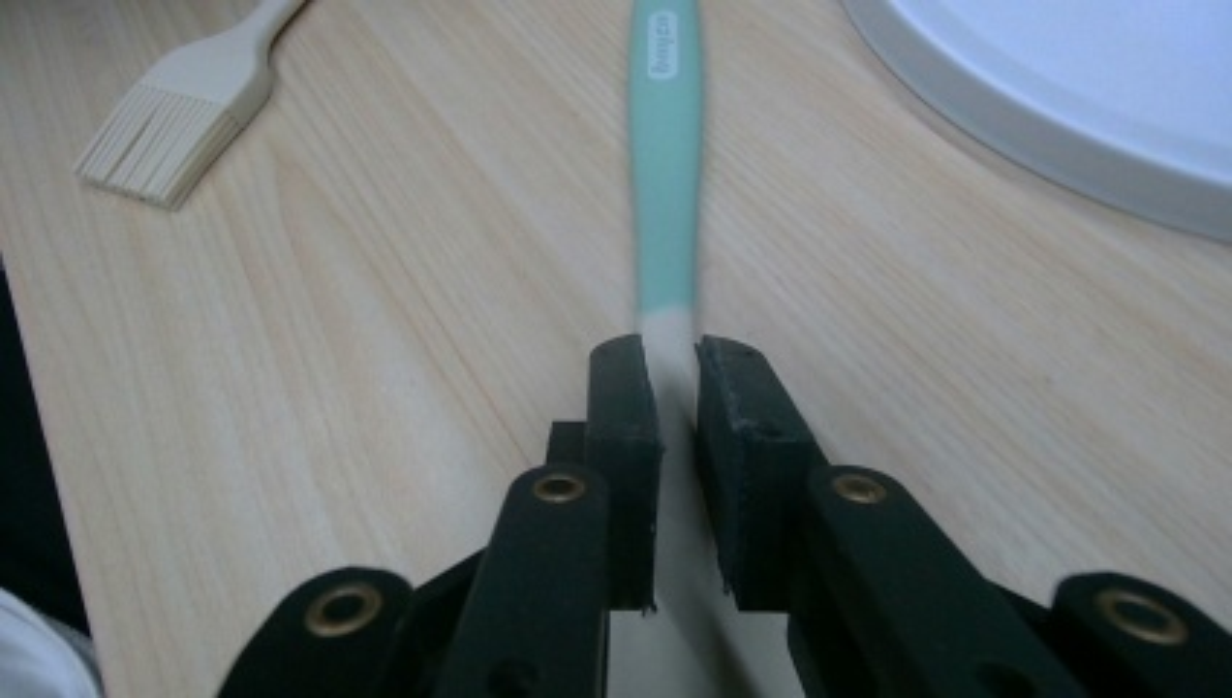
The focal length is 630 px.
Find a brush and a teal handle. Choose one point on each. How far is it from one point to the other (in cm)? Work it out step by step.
Brush: pixel (187, 109), depth: about 16.0 cm
Teal handle: pixel (663, 33), depth: about 15.3 cm
Gap across the image: about 12.2 cm
Depth gap = 16.0 - 15.3 = 0.7 cm
Distance = sqrt(gap across the image^2 + depth gap^2) = sqrt(12.2^2 + 0.7^2) = 12.2 cm
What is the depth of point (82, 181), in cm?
16.2
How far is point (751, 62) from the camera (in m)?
0.156
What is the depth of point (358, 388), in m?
0.127
